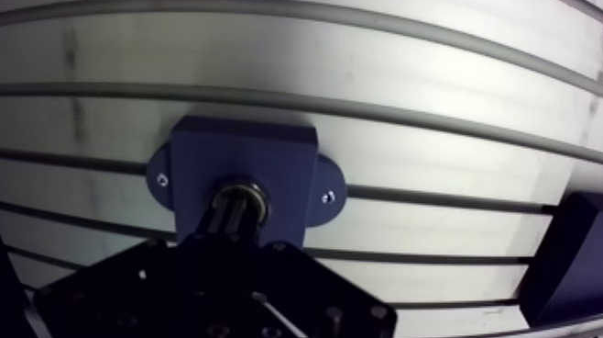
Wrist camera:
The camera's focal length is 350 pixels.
Prompt: What depth does the camera see the surface at 338,271 at?
A: 0.240 meters B: 0.171 meters C: 0.122 meters D: 0.337 meters
Response: A

Prompt: What's the z-distance of the surface at 258,168 from the camera?
A: 0.306 meters B: 0.103 meters C: 0.178 meters
Response: C

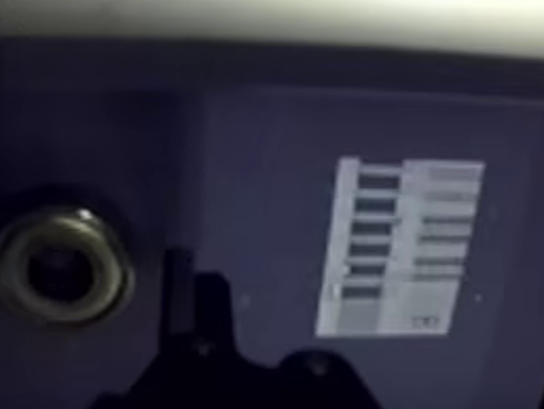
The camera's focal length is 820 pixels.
Prompt: What depth does the camera see the surface at 496,22 at?
A: 0.090 meters B: 0.180 meters
Response: B

Prompt: What's the z-distance of the surface at 47,232 from the camera?
A: 0.082 meters B: 0.174 meters
Response: B

